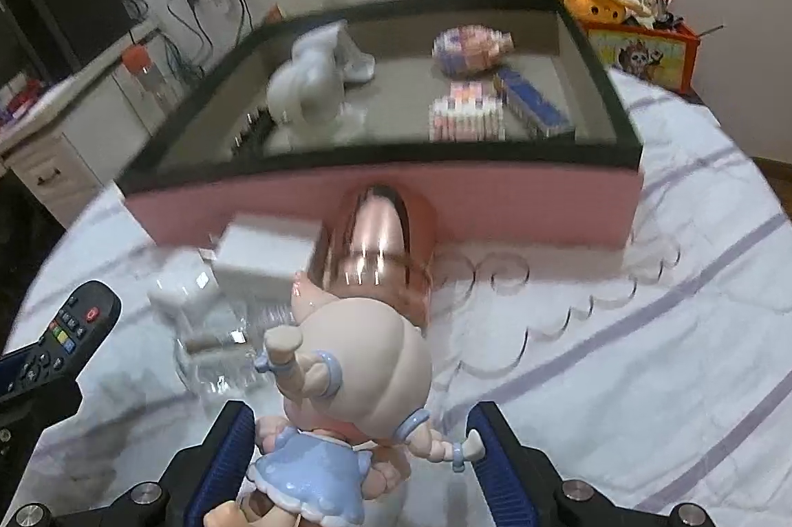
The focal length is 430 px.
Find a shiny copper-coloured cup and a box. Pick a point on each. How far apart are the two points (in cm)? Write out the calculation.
Shiny copper-coloured cup: at (383, 231), depth ≈ 16.9 cm
Box: at (658, 57), depth ≈ 64.6 cm
Offset across the image ≈ 83.9 cm
Depth offset = 64.6 − 16.9 = 47.7 cm
Total distance = √(offset across the image² + depth offset²) = √(83.9² + 47.7²) = 96.5 cm
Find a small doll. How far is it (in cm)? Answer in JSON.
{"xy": [352, 373], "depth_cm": 9.9}
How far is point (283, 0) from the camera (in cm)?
93.5
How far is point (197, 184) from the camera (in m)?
0.206
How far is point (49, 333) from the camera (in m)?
0.157
